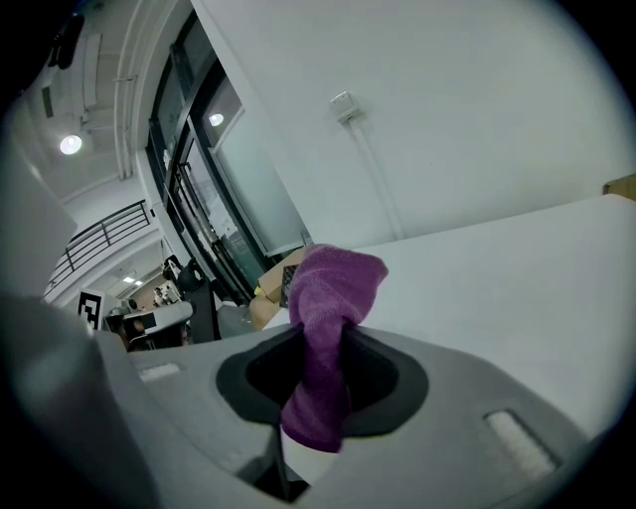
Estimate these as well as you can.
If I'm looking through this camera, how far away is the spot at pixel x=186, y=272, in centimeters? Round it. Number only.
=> 73
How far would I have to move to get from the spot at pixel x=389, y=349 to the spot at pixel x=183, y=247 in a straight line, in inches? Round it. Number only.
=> 170
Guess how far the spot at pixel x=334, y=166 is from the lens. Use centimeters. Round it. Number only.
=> 52
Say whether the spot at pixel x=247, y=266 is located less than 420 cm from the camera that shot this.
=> yes
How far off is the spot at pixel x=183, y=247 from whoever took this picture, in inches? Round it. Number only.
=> 113
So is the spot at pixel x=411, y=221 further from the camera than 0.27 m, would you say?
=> yes
